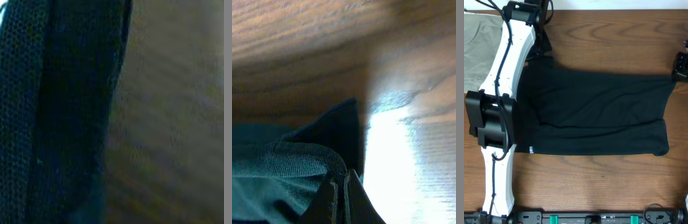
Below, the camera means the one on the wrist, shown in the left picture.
**Find the depth of the spot at [154, 53].
A) 205 mm
B) 371 mm
C) 113 mm
D) 672 mm**
A

**How far do you reckon the spot at [74, 186] is from the spot at [207, 156]?
A) 148 mm
B) 69 mm**
A

**Measure how far the spot at [92, 68] and the spot at [112, 195] are from each other.
A) 148 mm
B) 80 mm**
A

**Camera distance of the spot at [167, 21]?
A) 202 mm
B) 321 mm**
A

**Is the spot at [207, 156] less than 400 mm from the camera?
A) Yes
B) No**
A

**Find the depth of the spot at [112, 195].
A) 224 mm
B) 324 mm
C) 470 mm**
A

**distance camera the spot at [73, 88]
A) 122 mm
B) 84 mm**
B

